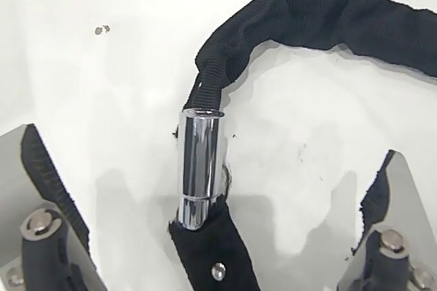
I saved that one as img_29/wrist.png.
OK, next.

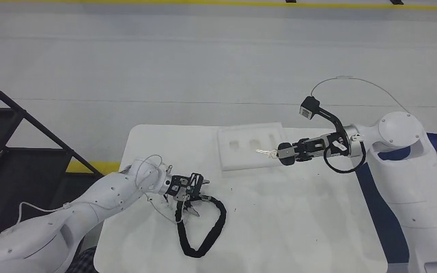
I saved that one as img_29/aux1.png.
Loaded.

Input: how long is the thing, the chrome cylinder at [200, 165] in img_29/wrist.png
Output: 4.8 cm
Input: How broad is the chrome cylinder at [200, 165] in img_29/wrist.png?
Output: 2.0 cm
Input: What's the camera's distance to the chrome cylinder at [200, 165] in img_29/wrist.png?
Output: 12.8 cm
